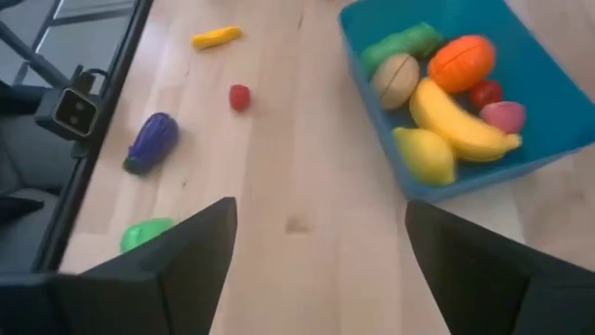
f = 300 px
Say right or left: where is the shallow rectangular teal-blue plastic tupperware relative to the gripper jaws in the photo? Answer in JSON.
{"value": "right"}
Is the shallow rectangular teal-blue plastic tupperware positioned on the right or on the left of the potato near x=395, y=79, as seen in the image? Answer in JSON.
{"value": "right"}
Is the ridged orange toy close enough for the gripper's fingertips, given they can travel 3.9 inches at most? Answer in JSON.
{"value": false}
what vertical direction in the picture gets the gripper closer to the potato, down or up? Answer in JSON.
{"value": "up"}
in the picture, is the shallow rectangular teal-blue plastic tupperware down or up relative to the ridged orange toy? Answer in JSON.
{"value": "down"}
